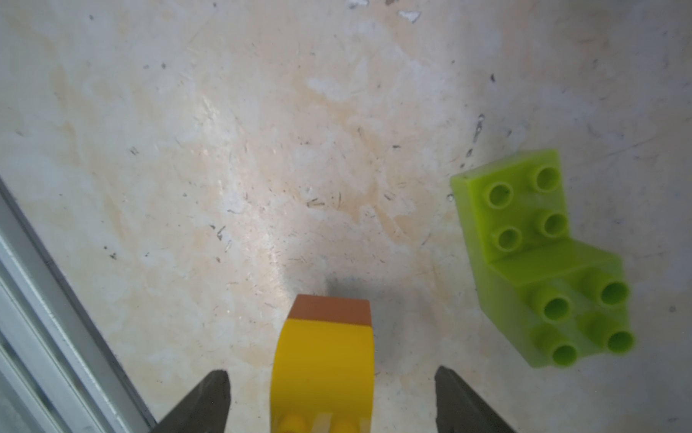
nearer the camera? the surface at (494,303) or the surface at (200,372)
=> the surface at (494,303)
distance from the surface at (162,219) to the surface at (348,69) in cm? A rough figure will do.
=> 11 centimeters
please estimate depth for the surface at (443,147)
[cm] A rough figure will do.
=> 11 centimeters
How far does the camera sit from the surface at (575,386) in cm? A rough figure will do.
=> 13 centimeters
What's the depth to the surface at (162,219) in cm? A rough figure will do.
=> 13 centimeters
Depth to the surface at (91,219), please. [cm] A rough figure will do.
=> 13 centimeters
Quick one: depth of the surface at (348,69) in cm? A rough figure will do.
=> 11 centimeters
